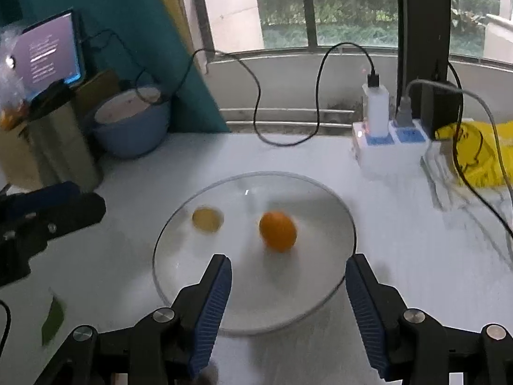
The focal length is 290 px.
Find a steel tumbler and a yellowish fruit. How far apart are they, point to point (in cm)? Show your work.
Steel tumbler: pixel (62, 145), depth ≈ 29.9 cm
Yellowish fruit: pixel (208, 220), depth ≈ 26.7 cm
Offset across the image ≈ 24.5 cm
Depth offset = 29.9 - 26.7 = 3.2 cm
Total distance = √(offset across the image² + depth offset²) = √(24.5² + 3.2²) = 24.7 cm
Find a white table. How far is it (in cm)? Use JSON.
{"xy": [409, 254], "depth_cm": 23.3}
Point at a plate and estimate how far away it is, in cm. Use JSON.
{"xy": [314, 290], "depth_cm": 20.9}
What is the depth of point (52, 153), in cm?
29.8
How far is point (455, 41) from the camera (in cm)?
153.4
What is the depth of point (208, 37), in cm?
178.7
